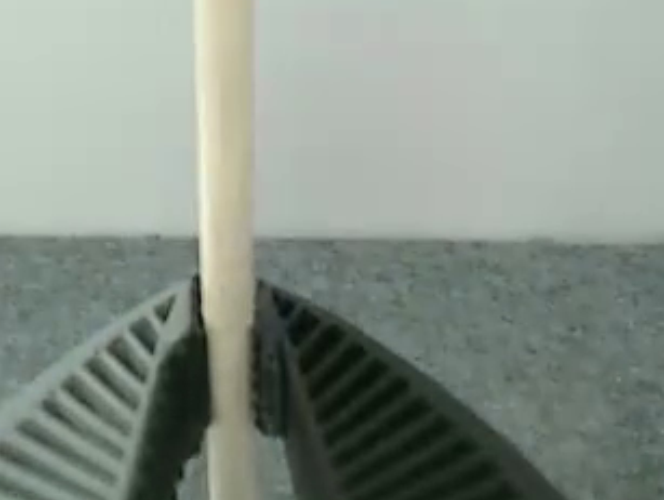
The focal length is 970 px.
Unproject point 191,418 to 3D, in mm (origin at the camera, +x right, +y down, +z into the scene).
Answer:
(-17, 20, 117)

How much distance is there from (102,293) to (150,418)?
0.394 m

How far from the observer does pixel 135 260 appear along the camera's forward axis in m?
0.503

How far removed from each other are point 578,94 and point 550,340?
12.5 centimetres

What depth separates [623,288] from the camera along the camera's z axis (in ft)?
1.766

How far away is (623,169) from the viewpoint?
0.534 meters

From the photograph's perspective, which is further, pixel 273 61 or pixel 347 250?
pixel 347 250

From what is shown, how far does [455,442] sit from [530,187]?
449 mm

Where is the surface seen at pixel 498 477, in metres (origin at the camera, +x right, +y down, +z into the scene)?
(0.015, 0.021, 0.094)

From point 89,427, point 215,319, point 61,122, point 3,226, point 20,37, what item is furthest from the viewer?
point 3,226

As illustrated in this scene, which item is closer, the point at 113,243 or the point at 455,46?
the point at 455,46

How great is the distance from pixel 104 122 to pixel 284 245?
11.9 cm

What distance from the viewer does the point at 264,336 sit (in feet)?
0.401

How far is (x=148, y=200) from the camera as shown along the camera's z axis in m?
0.503

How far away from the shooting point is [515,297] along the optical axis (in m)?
0.522

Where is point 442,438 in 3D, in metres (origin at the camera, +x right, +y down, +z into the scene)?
(0.011, 0.018, 0.100)

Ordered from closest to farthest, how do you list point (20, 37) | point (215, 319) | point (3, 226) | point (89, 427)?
point (89, 427), point (215, 319), point (20, 37), point (3, 226)

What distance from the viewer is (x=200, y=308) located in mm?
124

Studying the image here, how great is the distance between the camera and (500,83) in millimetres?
484

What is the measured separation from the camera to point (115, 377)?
107 mm

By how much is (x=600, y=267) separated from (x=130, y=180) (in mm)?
260

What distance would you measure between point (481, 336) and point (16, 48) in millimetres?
265
